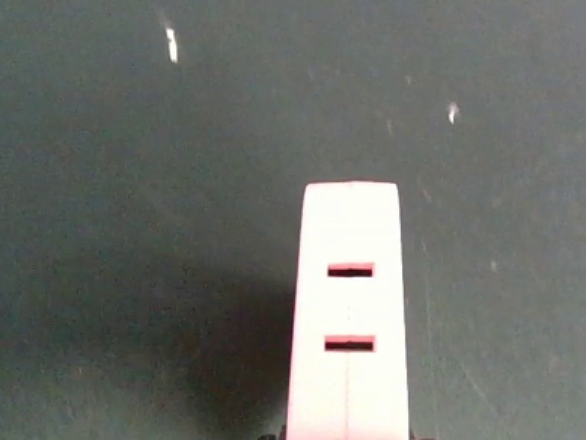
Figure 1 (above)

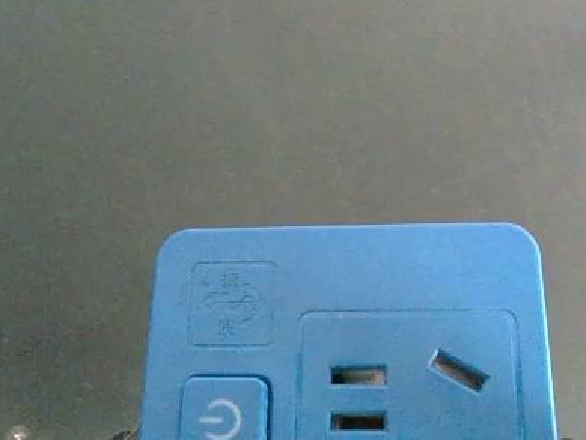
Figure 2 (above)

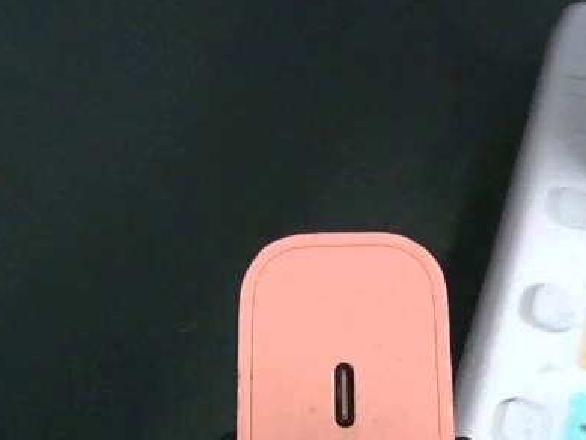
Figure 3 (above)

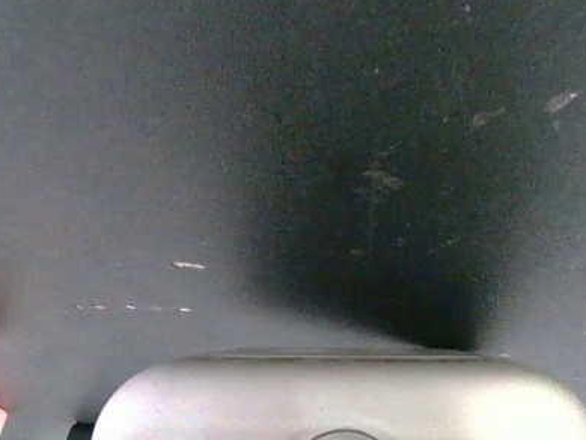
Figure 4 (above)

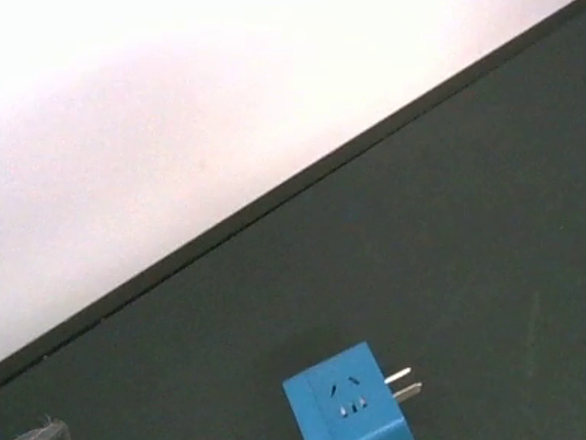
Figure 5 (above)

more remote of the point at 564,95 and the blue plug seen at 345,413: point at 564,95
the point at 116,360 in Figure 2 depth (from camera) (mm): 157
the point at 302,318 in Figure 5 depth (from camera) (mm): 450
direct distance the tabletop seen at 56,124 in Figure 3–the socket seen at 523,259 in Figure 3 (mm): 207
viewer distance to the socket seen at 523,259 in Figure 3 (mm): 205
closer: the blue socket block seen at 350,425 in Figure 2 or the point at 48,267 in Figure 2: blue socket block seen at 350,425 in Figure 2
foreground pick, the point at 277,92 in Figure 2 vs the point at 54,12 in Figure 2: point at 54,12 in Figure 2
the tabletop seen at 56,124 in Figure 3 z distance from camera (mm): 275
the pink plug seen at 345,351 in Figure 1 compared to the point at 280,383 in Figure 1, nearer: pink plug seen at 345,351 in Figure 1
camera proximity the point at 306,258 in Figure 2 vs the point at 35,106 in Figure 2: point at 306,258 in Figure 2
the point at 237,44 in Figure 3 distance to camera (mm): 289
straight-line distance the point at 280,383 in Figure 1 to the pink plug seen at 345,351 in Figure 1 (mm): 61
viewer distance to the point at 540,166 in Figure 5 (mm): 469
